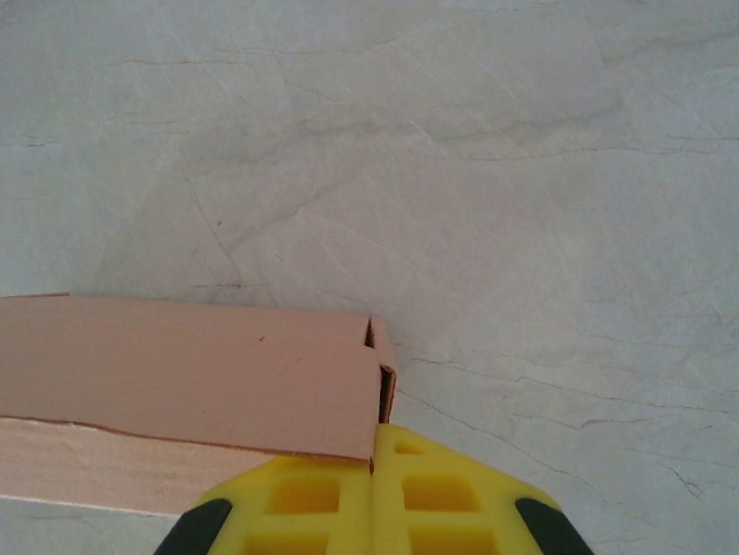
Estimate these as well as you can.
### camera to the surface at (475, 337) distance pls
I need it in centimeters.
It's about 20.9 cm away.

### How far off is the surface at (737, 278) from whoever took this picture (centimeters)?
Close to 20.7 cm.

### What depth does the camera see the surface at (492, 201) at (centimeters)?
Its depth is about 21.4 cm.

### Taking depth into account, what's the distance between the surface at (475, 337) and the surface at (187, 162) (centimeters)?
Just about 16.2 cm.

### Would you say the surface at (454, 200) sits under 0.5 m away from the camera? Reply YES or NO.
YES.

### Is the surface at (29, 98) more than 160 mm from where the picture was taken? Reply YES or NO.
YES.

